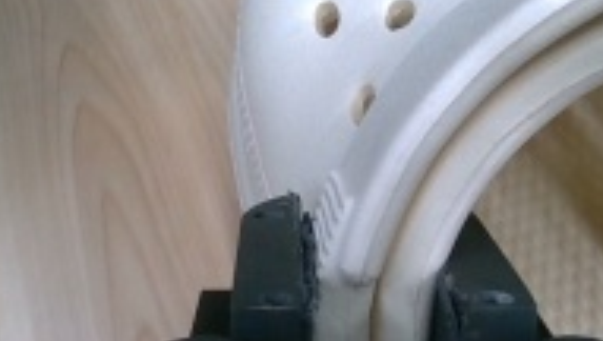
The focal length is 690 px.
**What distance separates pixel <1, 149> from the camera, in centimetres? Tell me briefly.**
Depth: 24.9 cm.

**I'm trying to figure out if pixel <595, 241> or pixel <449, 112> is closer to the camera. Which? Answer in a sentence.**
Pixel <449, 112> sits closer.

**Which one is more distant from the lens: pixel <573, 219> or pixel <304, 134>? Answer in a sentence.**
The more distant is pixel <573, 219>.

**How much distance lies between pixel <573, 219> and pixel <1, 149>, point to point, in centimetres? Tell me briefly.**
Roughly 19.4 cm.

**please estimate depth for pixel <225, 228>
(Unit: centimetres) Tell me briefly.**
22.1 cm, roughly.

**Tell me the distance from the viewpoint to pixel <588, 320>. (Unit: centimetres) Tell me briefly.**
Approximately 16.2 cm.

